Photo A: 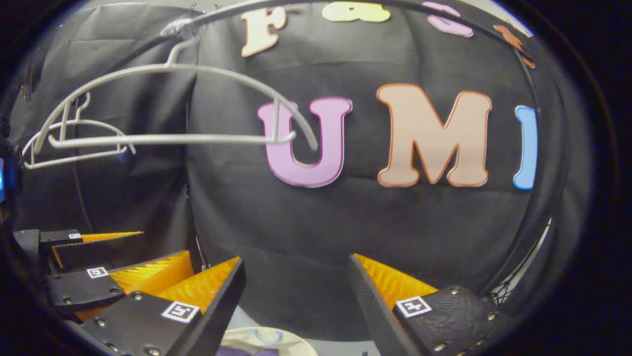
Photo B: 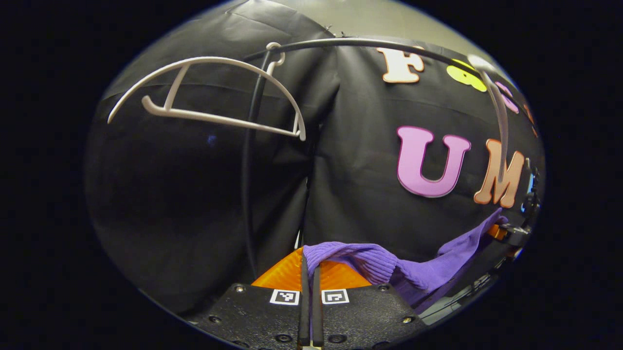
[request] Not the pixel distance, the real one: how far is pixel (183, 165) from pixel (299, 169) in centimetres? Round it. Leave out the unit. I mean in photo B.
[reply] 46
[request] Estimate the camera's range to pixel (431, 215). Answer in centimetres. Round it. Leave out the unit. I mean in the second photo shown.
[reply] 45
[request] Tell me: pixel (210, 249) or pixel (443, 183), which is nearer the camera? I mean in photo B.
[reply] pixel (210, 249)
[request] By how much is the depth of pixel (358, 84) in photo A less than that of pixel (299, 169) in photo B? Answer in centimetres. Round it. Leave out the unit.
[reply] 15
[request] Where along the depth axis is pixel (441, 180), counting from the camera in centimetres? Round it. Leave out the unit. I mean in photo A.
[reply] 48
